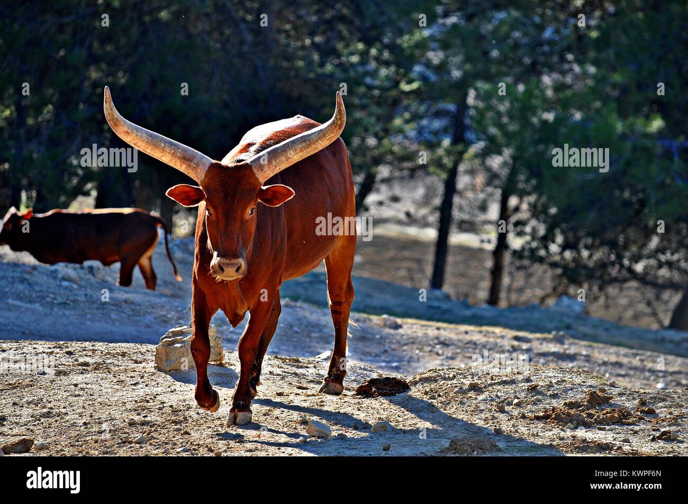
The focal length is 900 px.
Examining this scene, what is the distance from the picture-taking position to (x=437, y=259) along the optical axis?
77.0 feet

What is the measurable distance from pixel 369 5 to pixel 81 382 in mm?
15656

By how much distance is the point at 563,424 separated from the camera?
22.5 ft

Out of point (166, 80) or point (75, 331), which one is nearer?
point (75, 331)

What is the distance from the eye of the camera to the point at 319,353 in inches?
433

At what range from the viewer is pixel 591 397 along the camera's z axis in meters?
7.27

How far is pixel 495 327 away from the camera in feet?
50.7

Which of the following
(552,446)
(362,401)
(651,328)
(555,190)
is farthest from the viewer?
(651,328)

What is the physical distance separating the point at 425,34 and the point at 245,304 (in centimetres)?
1692

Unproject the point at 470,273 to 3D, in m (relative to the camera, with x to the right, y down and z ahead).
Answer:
(3.92, 0.67, 27.97)

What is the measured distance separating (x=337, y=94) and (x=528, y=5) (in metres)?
16.6

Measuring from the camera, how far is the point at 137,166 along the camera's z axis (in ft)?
60.7

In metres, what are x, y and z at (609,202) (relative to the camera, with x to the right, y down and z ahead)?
(5.52, -1.02, 18.81)

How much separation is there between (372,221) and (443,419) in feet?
53.4

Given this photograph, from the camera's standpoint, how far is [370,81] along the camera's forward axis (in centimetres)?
2122

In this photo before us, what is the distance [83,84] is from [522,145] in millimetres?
9042

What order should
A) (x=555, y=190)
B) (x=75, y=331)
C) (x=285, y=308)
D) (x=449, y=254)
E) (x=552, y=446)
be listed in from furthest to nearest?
(x=449, y=254), (x=555, y=190), (x=285, y=308), (x=75, y=331), (x=552, y=446)

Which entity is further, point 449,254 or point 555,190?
point 449,254

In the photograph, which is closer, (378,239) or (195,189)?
(195,189)

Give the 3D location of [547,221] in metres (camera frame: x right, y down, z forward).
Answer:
(4.47, -0.67, 19.86)

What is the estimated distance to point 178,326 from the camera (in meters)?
9.33

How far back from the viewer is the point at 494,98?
744 inches

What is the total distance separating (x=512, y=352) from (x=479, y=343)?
1.69 ft
